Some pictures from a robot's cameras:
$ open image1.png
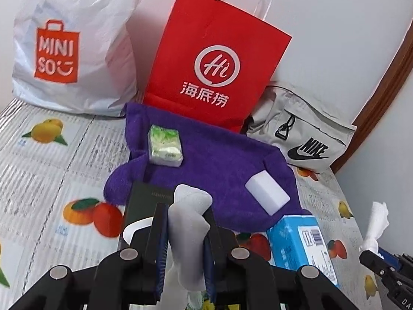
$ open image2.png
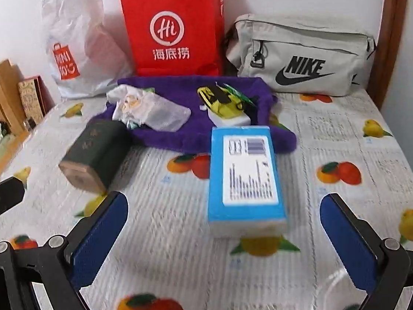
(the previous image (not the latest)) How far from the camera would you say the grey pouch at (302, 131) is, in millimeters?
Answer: ~494mm.
